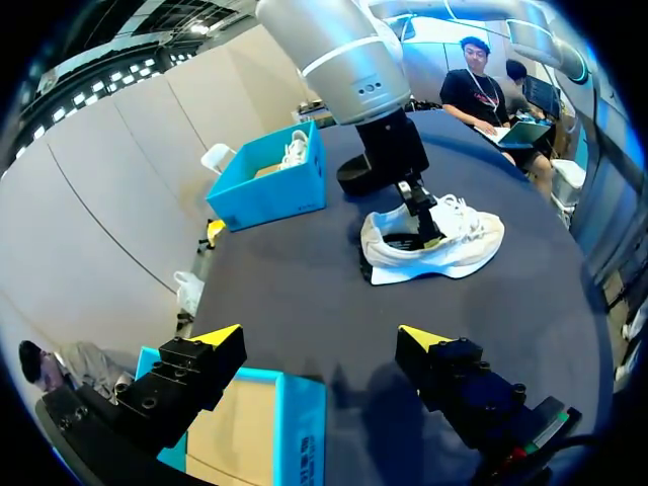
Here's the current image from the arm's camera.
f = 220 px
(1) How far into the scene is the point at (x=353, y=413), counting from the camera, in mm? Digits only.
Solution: 242
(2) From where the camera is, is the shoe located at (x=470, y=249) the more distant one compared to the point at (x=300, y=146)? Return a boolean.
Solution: False
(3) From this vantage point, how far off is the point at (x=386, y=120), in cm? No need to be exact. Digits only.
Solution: 19
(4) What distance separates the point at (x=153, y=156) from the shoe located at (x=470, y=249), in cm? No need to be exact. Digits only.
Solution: 222
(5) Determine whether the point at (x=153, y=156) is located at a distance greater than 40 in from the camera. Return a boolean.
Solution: True
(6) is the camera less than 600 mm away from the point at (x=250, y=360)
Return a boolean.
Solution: True
